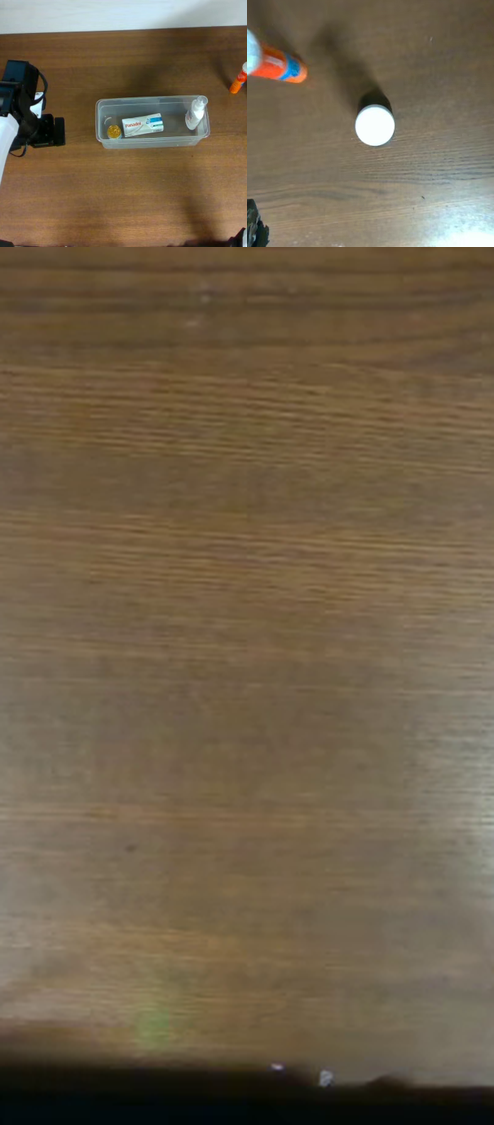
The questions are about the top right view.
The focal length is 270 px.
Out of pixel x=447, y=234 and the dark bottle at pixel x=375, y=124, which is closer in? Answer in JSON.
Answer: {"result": "dark bottle at pixel x=375, y=124"}
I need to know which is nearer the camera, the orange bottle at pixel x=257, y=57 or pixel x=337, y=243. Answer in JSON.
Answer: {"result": "orange bottle at pixel x=257, y=57"}
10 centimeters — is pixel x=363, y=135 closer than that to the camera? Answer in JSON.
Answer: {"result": false}
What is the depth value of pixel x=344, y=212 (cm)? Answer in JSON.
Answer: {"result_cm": 33}
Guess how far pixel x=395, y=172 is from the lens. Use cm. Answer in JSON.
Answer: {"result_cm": 32}
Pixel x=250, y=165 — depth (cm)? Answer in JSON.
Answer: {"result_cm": 32}
